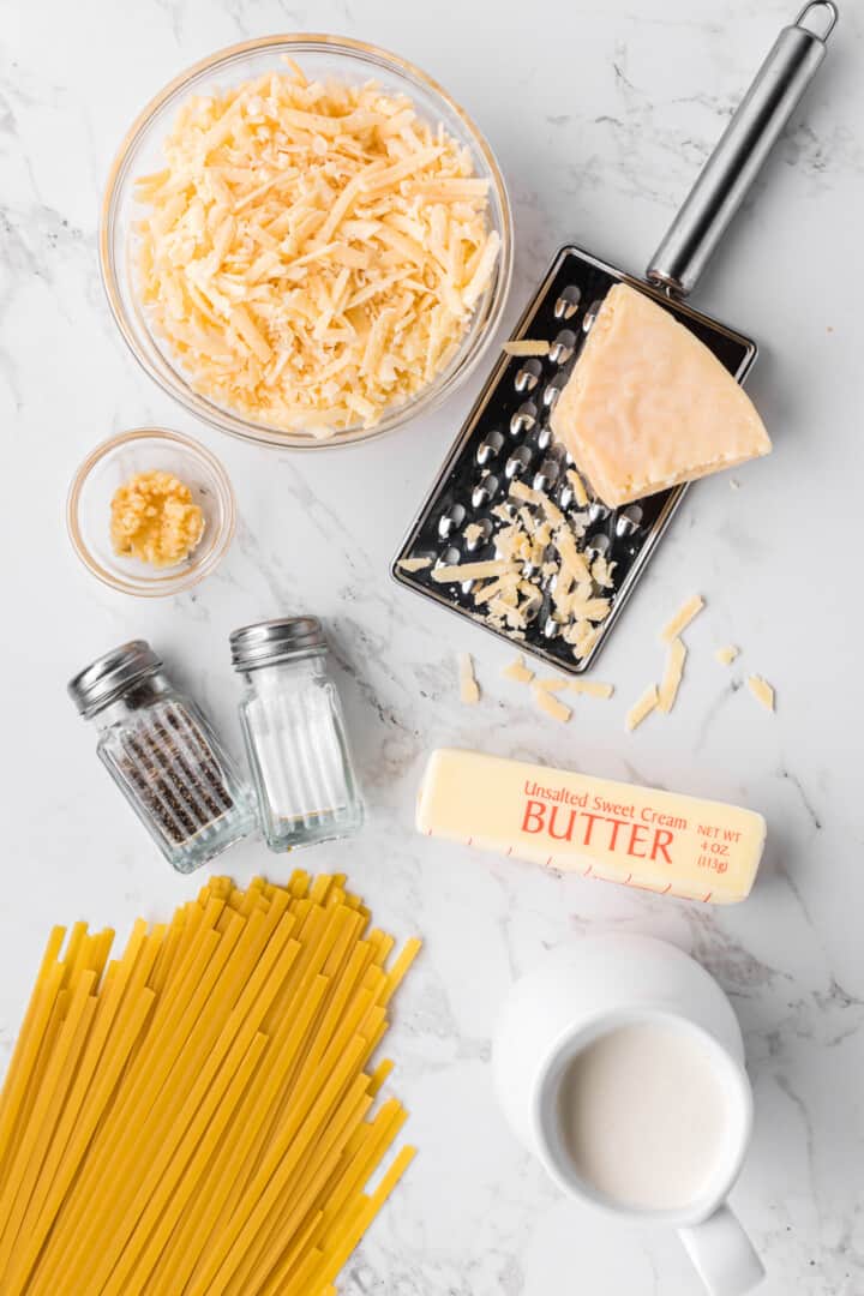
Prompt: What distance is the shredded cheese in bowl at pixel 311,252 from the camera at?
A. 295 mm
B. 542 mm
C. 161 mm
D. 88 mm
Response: B

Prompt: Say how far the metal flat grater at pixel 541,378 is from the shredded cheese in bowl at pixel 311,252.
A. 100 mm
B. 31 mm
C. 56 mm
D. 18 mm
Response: A

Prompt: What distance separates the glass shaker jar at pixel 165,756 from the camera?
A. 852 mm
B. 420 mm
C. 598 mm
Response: C

